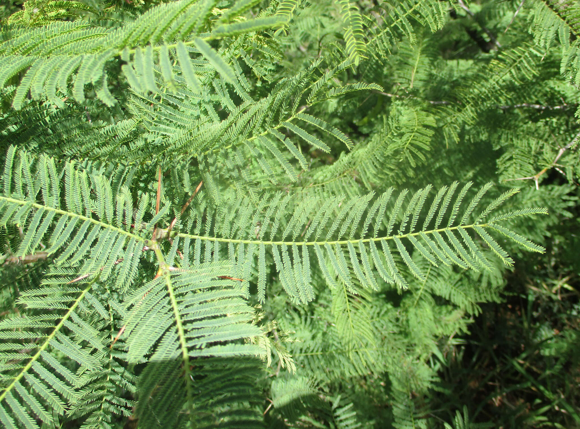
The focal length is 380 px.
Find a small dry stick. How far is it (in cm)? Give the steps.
Location: (158, 201)
Edges: (154, 239), (161, 166)
Apparent size = √((161 - 154)² + (239 - 166)²) = 73 px
True size ≈ 3.1 cm
Depth = focal length · true size / apparent size = 380 · 3.1 / 73 = 16.1 cm
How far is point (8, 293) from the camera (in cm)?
18.9
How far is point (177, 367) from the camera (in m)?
0.127
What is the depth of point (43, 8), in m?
0.188
